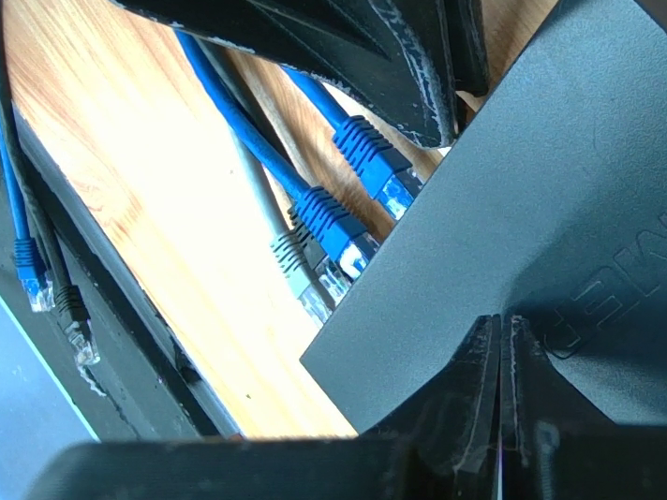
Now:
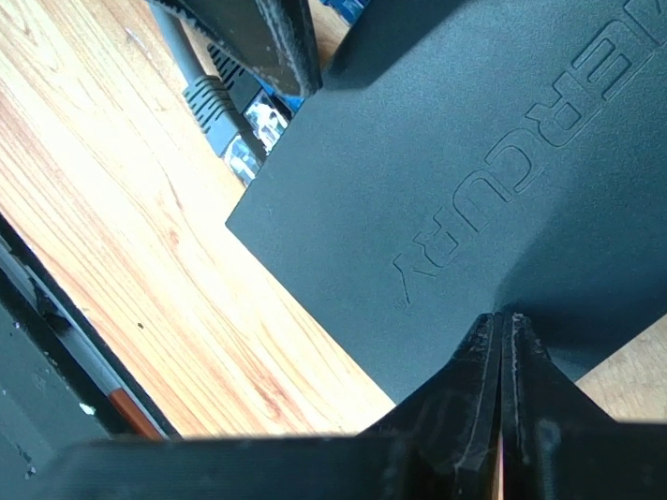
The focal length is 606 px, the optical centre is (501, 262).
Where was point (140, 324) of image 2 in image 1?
[248, 395]
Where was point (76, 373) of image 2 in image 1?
[203, 420]
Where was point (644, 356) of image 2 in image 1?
out of view
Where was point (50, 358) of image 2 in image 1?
[184, 409]
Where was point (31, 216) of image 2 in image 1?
[167, 298]
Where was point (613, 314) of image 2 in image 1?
hidden
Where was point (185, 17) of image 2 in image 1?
moved
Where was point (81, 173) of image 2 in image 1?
[202, 271]
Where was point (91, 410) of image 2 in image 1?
hidden
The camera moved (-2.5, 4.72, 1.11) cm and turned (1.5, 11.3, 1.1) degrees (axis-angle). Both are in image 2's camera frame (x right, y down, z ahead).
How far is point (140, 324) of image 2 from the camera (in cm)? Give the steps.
Match in image 1: (248, 395)
Lens distortion: small
Corrected for the turn = (248, 395) rotated by (-1.5, -11.3, -1.1) degrees = (94, 434)
Shift in y = 434 - 324 = 110 px
Pixels from centre = 434 - 262 = 172 px
Depth = (focal length * move down - pixels from centre * move ahead) / shift = (606 * 4.72 - 172 * 1.11) / 110 = (2860.32 - 190.92) / 110 = 2669.4 / 110 = 24.3 cm
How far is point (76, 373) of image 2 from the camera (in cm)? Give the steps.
Match in image 1: (203, 420)
Lens distortion: small
Corrected for the turn = (203, 420) rotated by (-1.5, -11.3, -1.1) degrees = (37, 467)
Shift in y = 467 - 373 = 94 px
Pixels from centre = 467 - 262 = 205 px
Depth = (focal length * move down - pixels from centre * move ahead) / shift = (606 * 4.72 - 205 * 1.11) / 94 = (2860.32 - 227.55) / 94 = 2632.77 / 94 = 28.0 cm
